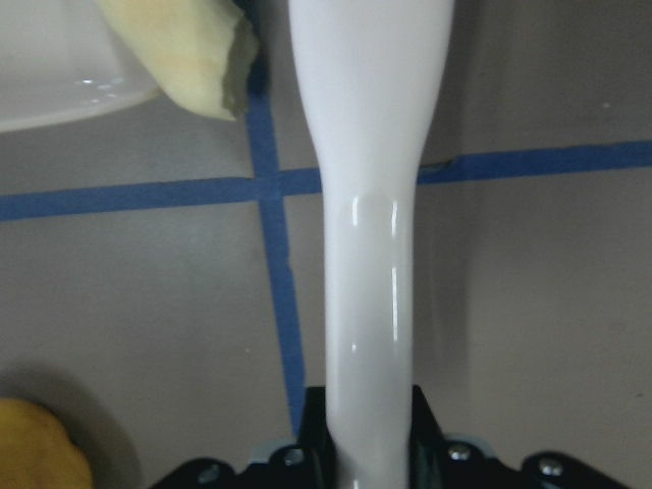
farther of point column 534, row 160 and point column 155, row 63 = point column 534, row 160
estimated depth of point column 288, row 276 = 8 inches
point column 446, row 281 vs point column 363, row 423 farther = point column 446, row 281
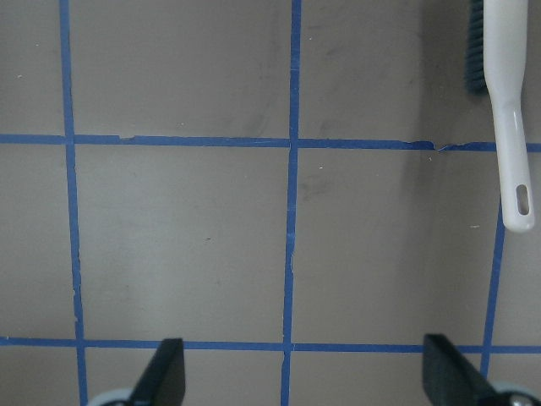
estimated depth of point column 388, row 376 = 19 inches
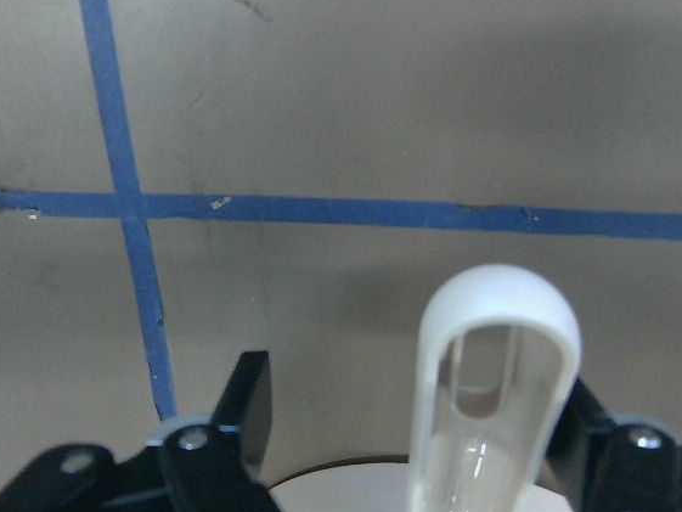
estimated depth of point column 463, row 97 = 7 inches
